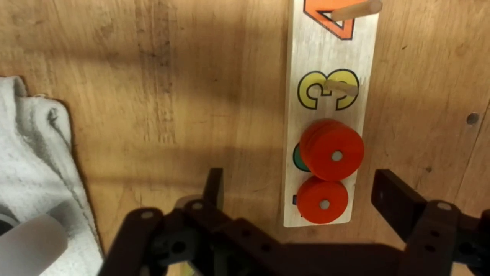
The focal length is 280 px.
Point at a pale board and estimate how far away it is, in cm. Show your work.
Location: (330, 47)
Endpoints: (285, 111), (364, 115)
Size in pixels = √((364 − 285)² + (115 − 111)²) = 79 px
Actual size ≈ 5.4 cm
Distance = focal length × actual size ÷ size in pixels = 280 × 5.4 ÷ 79 = 19.1 cm
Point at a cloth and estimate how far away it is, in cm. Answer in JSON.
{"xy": [41, 186], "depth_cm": 18.1}
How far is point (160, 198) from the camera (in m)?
0.206
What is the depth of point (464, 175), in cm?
23.1
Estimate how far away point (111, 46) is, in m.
0.170
